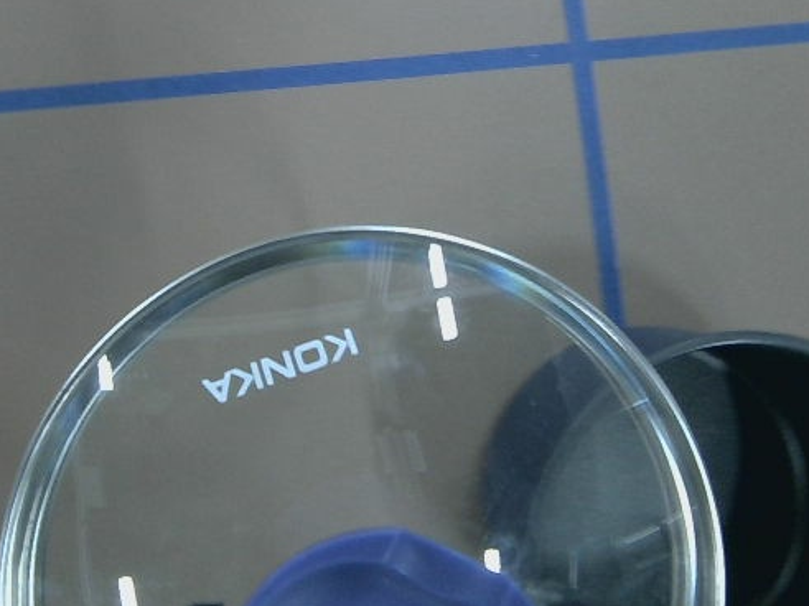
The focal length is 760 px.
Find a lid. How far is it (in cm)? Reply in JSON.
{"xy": [221, 486], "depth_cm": 24.4}
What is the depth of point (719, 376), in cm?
36.6
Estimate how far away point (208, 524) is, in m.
0.239
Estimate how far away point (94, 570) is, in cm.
22.2
